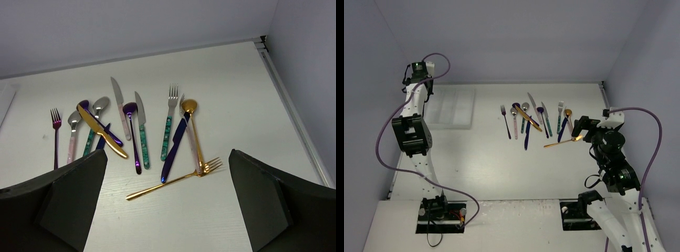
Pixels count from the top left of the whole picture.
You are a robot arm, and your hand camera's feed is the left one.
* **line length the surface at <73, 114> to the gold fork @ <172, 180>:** 12.7 in
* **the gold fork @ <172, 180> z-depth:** 17.0 in
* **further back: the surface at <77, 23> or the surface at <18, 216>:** The surface at <77, 23>
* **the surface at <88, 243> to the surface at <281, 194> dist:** 16.5 in
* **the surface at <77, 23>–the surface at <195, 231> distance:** 23.8 in
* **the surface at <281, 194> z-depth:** 3.1 in
